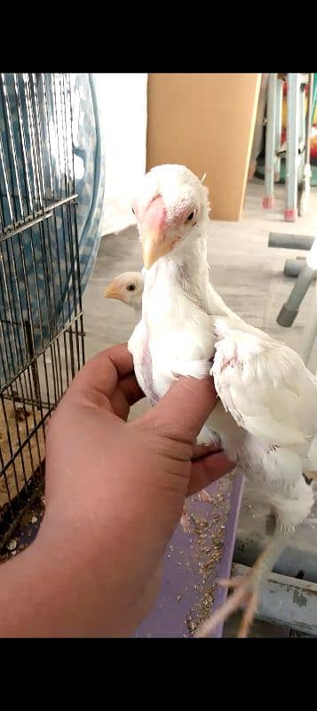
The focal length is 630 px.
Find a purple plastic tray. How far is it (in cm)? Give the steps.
Position in the image: (196, 563)
Opposite edges: (168, 636), (237, 473)
Span in the image = √((237 − 168)² + (636 − 473)²) = 177 px
Actual span ≈ 17.0 cm
Distance = focal length × actual span ÷ span in the image = 630 × 17.0 ÷ 177 = 60.5 cm
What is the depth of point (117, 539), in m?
0.40
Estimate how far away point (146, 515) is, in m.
0.41
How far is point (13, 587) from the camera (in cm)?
37.2
